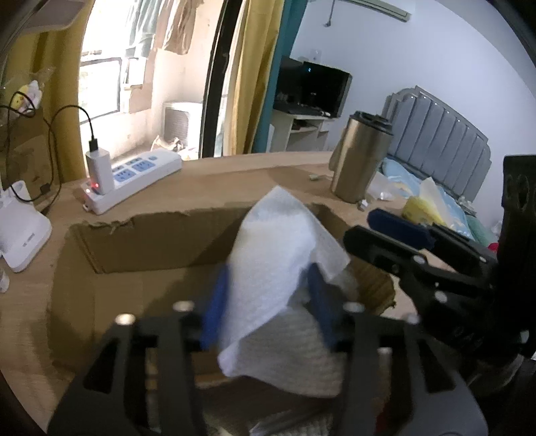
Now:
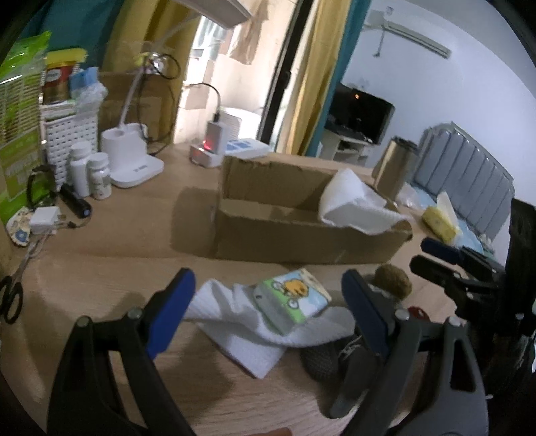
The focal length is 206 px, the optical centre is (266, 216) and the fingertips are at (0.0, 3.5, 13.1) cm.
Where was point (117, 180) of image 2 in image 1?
[10, 266]
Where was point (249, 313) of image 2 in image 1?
out of view
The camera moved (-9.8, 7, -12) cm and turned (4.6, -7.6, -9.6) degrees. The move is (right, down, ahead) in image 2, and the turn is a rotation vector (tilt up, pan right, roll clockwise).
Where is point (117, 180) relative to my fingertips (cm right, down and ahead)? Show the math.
In image 1: (10, 266)
Lens distortion: too large to triangulate
Estimated depth: about 24.6 cm
Right of the camera: about -22.4 cm
Down from the camera: about -5.4 cm
From the fingertips = (right, down, depth) - fingertips = (-22.4, -5.4, 24.6) - (0.0, 3.5, 13.1) = (-22.4, -8.9, 11.5) cm
Between the fingers? no
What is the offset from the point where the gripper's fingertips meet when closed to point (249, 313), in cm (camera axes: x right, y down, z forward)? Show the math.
In image 1: out of view, so can't triangulate
Estimated depth: about 14.1 cm
Right of the camera: about -1.3 cm
Down from the camera: about 7.2 cm
From the fingertips = (right, down, depth) - fingertips = (-1.3, 7.2, 14.1) - (0.0, 3.5, 13.1) = (-1.3, 3.7, 1.0) cm
Between the fingers? no
